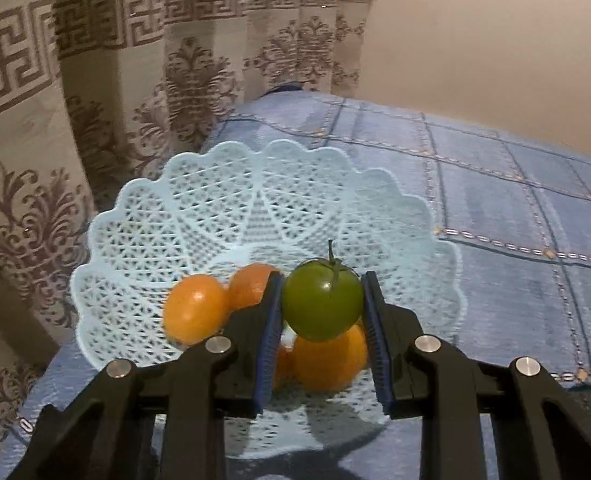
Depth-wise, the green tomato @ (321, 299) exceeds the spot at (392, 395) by 0.04 m.
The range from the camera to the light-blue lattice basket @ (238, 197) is 0.25 m.
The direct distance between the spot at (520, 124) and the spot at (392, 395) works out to 1.23 m.
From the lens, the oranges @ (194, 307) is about 0.17 m away.
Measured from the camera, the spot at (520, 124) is 0.93 m away.
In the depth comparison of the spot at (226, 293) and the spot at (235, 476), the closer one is the spot at (235, 476).
